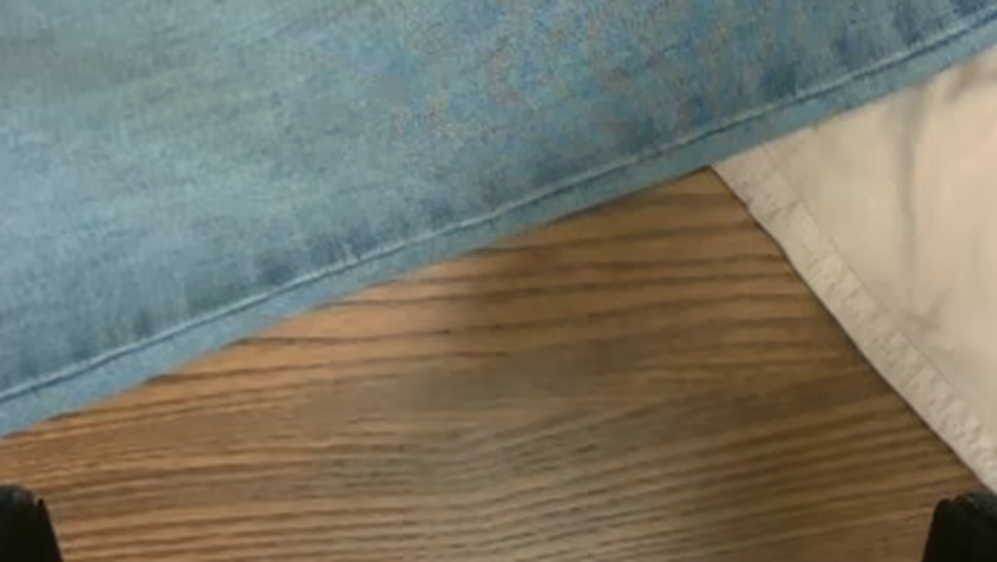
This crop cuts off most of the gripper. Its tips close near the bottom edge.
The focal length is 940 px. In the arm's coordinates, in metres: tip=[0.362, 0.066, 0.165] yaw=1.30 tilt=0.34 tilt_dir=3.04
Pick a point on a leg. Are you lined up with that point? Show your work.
Leg: at (292, 56)
Going straight down, the gripper lands at: (528, 267)
Gap right in the image ≈ -0.068 m
Gap up in the image ≈ 0.060 m
Image right, in the arm's axes = (cos(yaw), sin(yaw)) = (cos(1.30), sin(1.30)) = (0.267, 0.964)
Image up, in the arm's axes = (-sin(yaw), cos(yaw)) = (-0.964, 0.267)
Move = gap right × image right + gap up × image up = -0.068 × (0.267, 0.964) + 0.060 × (-0.964, 0.267) = (-0.076, -0.050) m
Target = tip + move = (0.362, 0.066) + (-0.076, -0.050) = (0.286, 0.016) m
Length of the move = √((-0.076)² + (-0.050)²) = 0.091 m
Lined up (within 0.02 m)? 0.091 ≥ 0.02, so no
